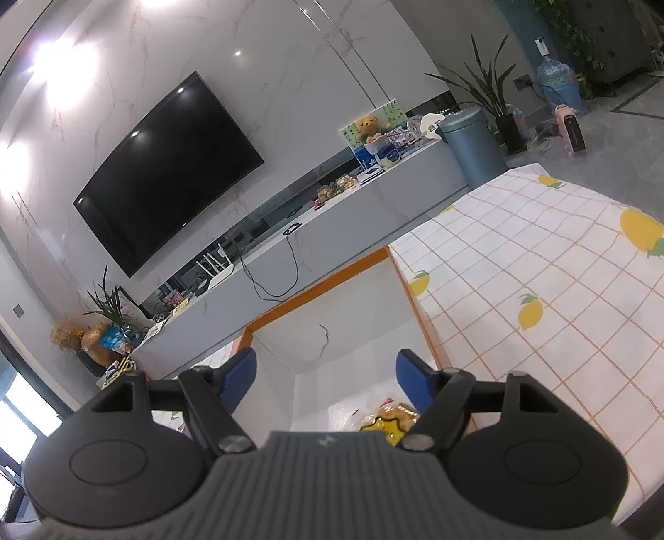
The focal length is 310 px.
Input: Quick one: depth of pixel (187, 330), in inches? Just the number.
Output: 69.8
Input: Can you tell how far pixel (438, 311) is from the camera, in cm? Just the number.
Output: 37.7
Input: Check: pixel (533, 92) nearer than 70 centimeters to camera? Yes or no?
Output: No.
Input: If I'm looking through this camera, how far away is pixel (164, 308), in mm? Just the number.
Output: 2005
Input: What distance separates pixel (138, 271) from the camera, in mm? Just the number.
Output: 1846
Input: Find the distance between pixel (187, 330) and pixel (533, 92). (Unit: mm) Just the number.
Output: 2782
